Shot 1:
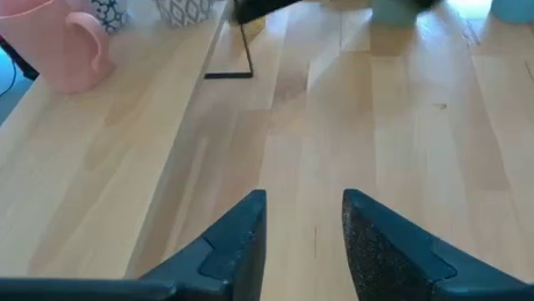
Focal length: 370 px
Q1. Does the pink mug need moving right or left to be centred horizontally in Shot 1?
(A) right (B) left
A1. A

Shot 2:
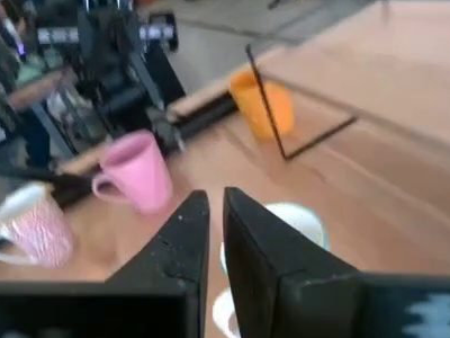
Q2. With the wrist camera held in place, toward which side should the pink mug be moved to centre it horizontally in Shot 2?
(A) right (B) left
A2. A

